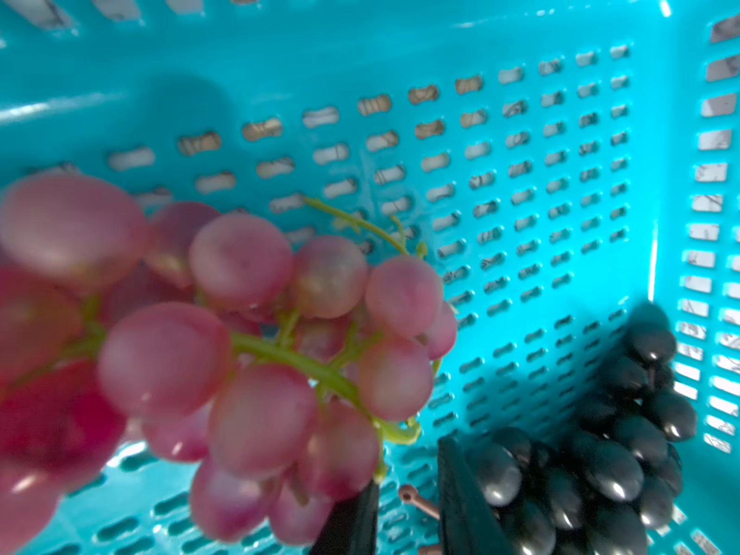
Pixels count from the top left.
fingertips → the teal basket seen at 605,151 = 4.8 inches
